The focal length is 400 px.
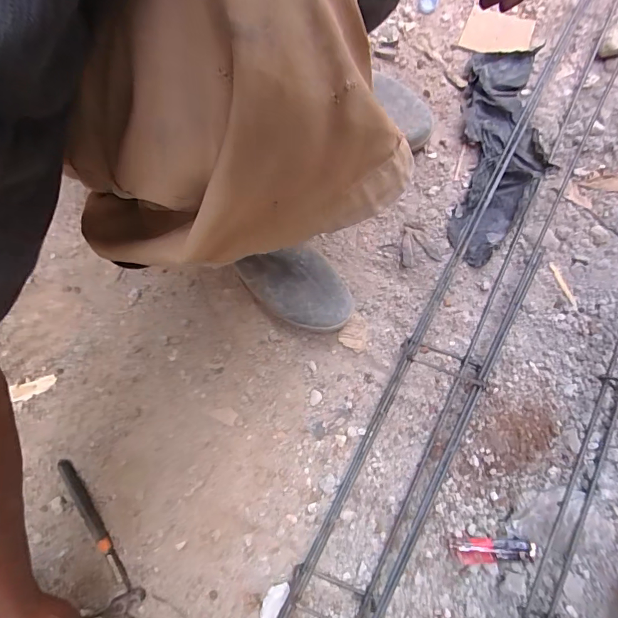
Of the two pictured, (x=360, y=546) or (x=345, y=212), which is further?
(x=360, y=546)

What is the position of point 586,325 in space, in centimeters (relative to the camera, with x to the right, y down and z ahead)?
(40.0, 2.4, 57.6)

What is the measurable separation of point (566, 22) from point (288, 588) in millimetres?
961

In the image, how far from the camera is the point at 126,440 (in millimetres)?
553

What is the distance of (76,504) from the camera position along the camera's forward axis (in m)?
0.525

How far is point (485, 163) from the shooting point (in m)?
0.614

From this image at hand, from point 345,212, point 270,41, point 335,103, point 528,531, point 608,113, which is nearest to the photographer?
point 270,41

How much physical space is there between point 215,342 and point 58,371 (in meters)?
0.223

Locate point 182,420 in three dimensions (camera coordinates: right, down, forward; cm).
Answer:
(-17.7, 15.6, 56.1)

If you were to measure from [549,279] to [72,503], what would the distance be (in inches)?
29.17

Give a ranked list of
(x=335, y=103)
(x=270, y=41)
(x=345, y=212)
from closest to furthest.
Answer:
(x=270, y=41), (x=335, y=103), (x=345, y=212)

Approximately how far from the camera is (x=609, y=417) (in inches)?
21.39

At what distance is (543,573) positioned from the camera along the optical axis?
518 mm

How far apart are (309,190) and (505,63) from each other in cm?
61.0

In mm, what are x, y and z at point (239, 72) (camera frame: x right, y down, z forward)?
(-26, -88, 149)

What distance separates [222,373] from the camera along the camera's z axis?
58.1 cm

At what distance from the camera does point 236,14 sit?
142mm

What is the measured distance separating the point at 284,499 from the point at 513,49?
0.775m

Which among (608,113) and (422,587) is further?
(608,113)

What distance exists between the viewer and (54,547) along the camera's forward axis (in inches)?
20.60

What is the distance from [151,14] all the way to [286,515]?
1.819ft

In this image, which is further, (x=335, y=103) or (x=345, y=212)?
(x=345, y=212)

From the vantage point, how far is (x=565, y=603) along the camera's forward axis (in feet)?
1.684
